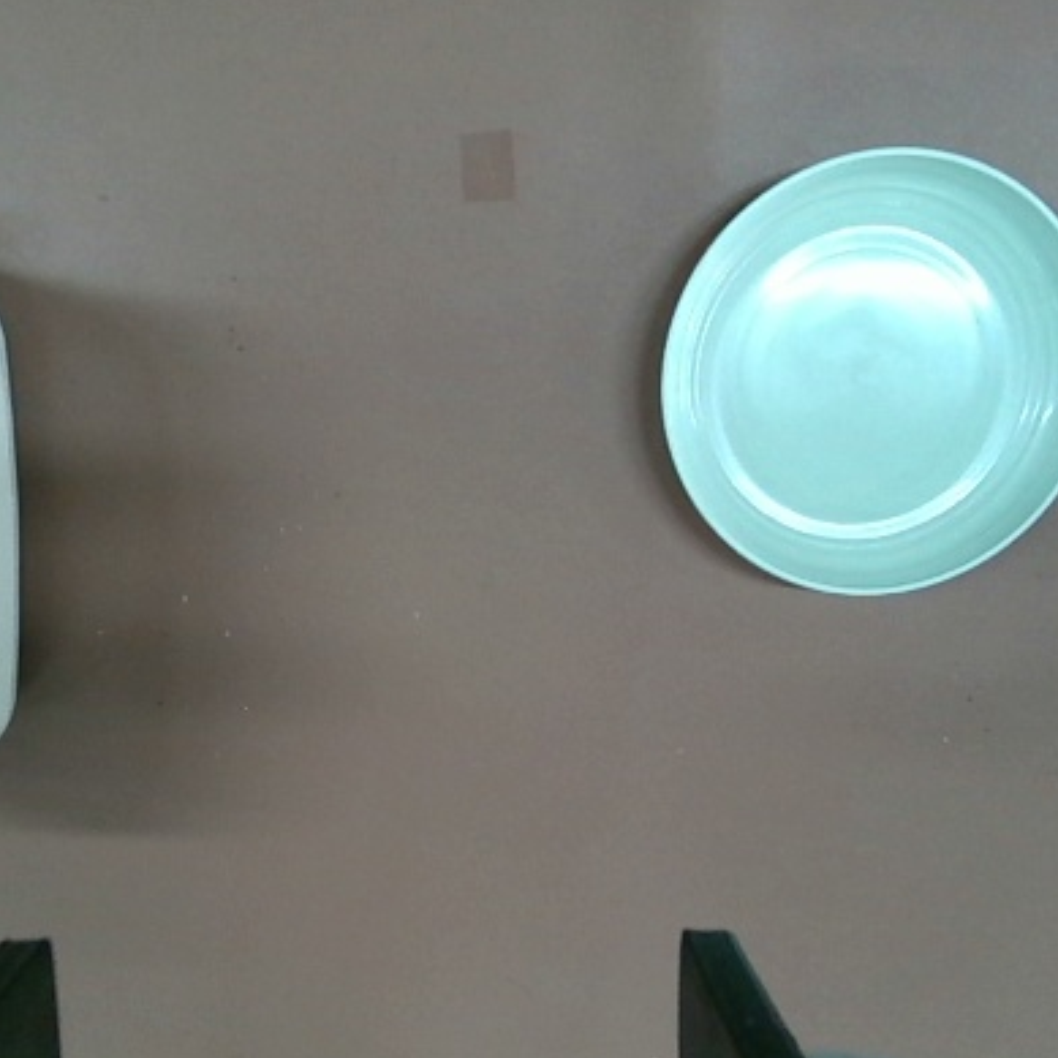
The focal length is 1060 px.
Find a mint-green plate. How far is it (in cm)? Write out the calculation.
Pixel: (882, 365)
Opposite edges: (720, 533), (1045, 208)
Apparent size = sqrt((1045 - 720)^2 + (533 - 208)^2) = 460 px
Actual size: about 19.6 cm
Distance from the camera = focal length * actual size / apparent size = 1060 * 19.6 / 460 = 45.2 cm
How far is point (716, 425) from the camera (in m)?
0.49
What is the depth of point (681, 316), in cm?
47.1
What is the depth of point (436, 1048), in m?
0.57
